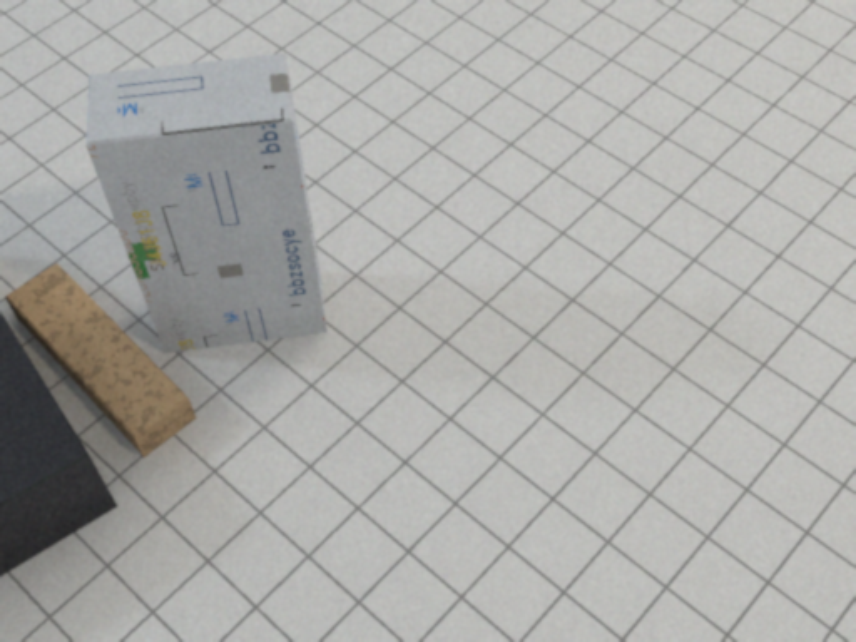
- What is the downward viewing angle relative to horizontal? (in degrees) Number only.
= 55
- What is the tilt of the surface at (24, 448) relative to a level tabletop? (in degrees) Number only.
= 0
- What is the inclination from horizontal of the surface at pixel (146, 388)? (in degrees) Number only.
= 0
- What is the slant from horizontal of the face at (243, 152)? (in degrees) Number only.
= 90
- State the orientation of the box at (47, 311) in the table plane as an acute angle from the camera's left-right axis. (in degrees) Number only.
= 46
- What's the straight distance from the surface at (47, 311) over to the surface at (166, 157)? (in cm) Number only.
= 11
